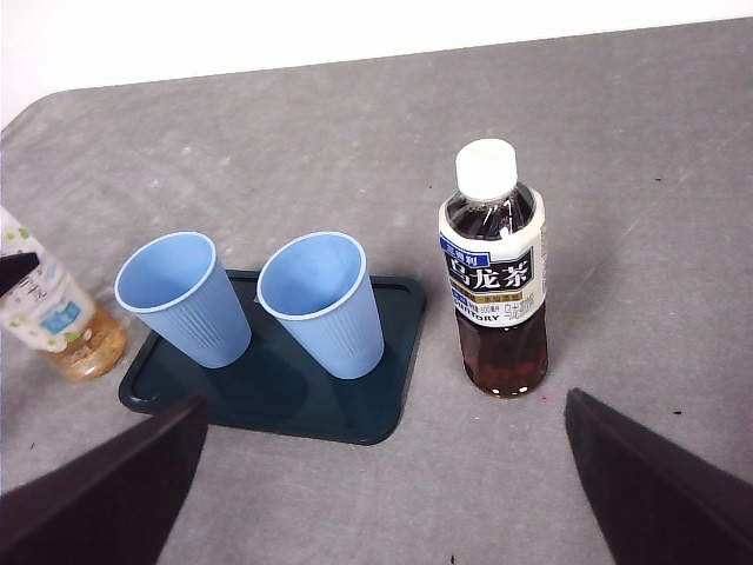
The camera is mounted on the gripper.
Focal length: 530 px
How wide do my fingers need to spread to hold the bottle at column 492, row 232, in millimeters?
54
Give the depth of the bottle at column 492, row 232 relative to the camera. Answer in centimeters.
27.7
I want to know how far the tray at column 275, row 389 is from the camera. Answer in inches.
17.7
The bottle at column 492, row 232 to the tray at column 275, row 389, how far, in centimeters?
25.6
